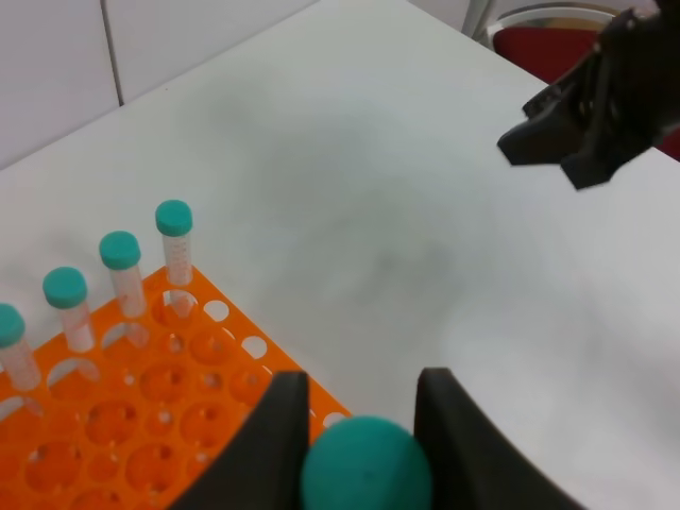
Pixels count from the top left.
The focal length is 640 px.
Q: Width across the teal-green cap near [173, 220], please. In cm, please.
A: 1.9 cm
